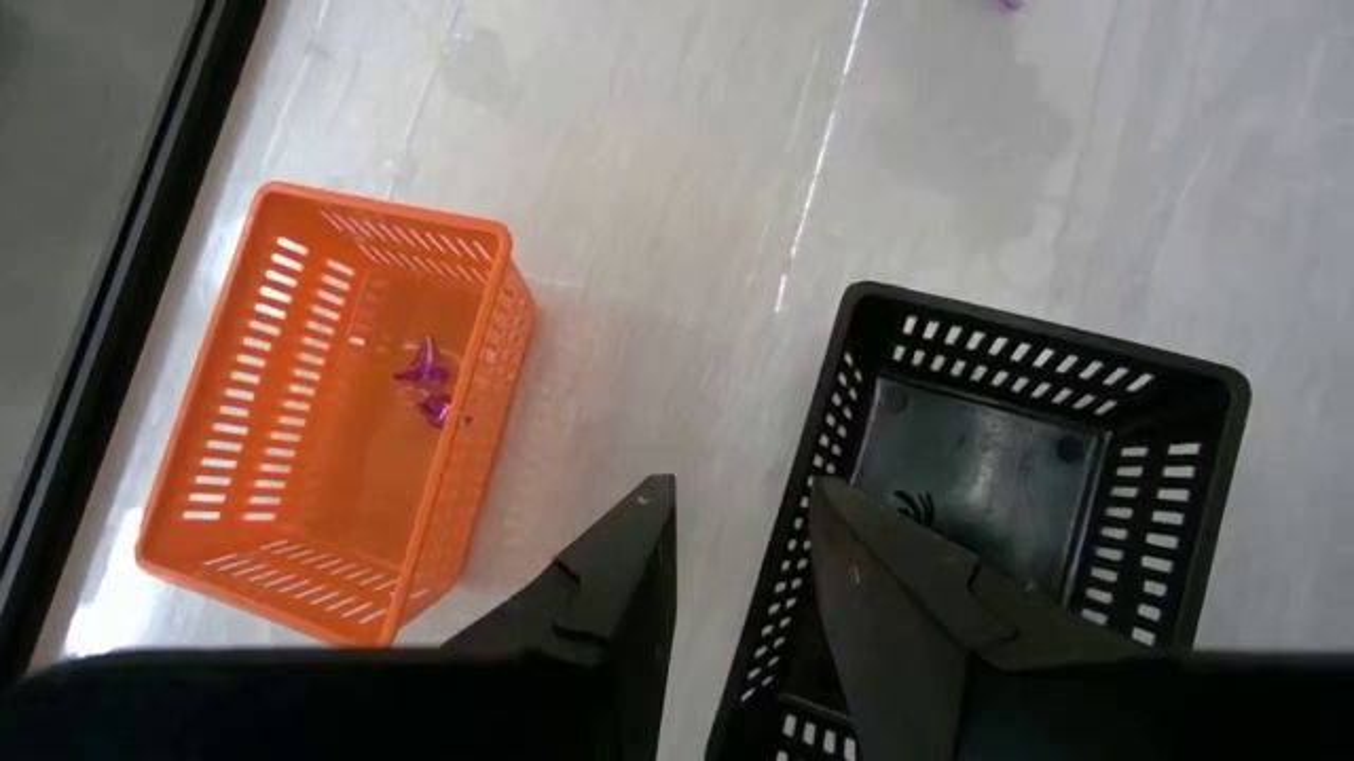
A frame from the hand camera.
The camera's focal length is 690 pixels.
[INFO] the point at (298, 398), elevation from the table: 1.5cm
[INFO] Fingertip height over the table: 15.6cm
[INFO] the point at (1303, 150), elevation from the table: 0.0cm
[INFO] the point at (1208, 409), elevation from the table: 4.8cm
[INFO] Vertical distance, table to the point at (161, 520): 5.6cm
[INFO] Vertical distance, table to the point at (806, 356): 0.0cm
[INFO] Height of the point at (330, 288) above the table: 1.7cm
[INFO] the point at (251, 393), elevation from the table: 3.7cm
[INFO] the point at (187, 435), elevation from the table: 5.6cm
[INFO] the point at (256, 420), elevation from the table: 3.1cm
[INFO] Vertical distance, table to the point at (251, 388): 3.8cm
